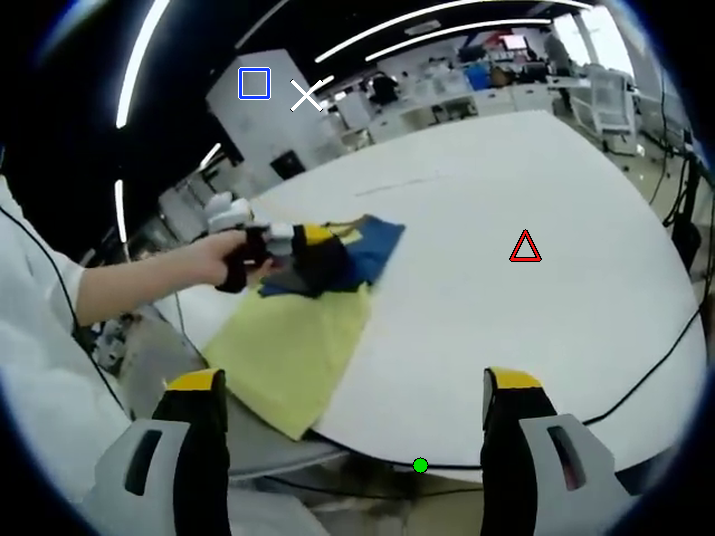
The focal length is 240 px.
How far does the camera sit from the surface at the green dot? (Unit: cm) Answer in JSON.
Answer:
{"answer_cm": 14.8}
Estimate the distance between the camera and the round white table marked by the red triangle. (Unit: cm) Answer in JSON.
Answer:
{"answer_cm": 25.9}
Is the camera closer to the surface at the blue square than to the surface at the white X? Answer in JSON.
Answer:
{"answer": true}
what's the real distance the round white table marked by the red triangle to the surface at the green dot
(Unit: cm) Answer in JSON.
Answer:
{"answer_cm": 29.0}
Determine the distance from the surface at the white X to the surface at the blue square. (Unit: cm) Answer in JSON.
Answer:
{"answer_cm": 90.9}
